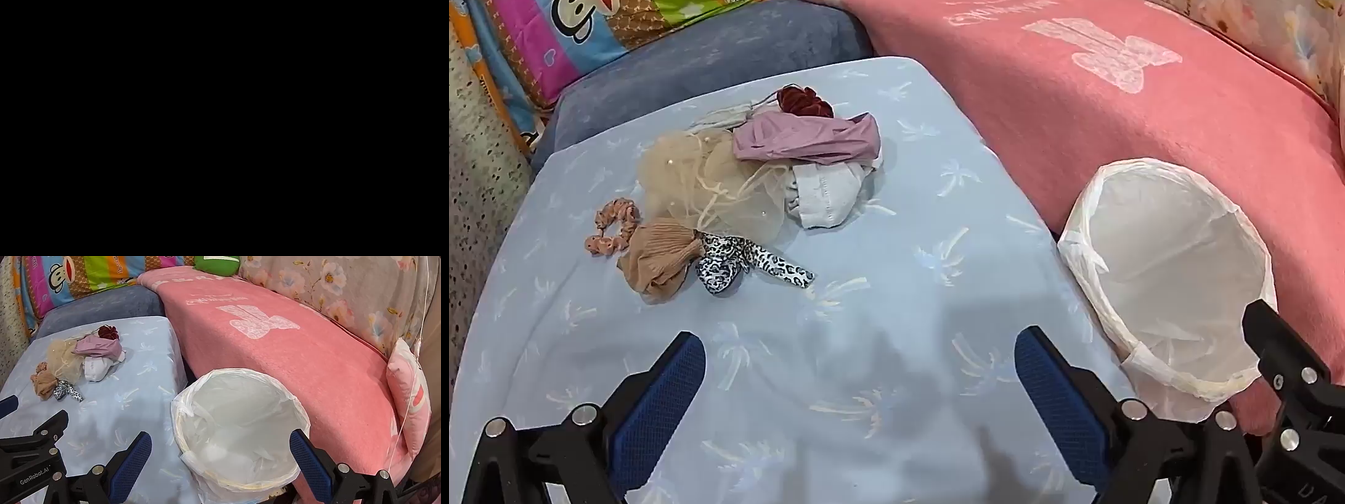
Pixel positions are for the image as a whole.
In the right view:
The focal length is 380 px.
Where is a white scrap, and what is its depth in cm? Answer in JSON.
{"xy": [828, 196], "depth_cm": 29.9}
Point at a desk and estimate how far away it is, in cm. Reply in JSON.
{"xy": [852, 405], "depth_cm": 21.7}
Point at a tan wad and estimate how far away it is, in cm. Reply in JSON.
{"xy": [662, 261], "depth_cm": 26.9}
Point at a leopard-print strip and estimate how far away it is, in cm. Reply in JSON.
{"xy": [748, 267], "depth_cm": 29.3}
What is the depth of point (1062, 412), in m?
0.08
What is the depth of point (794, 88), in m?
0.39
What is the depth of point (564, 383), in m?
0.23
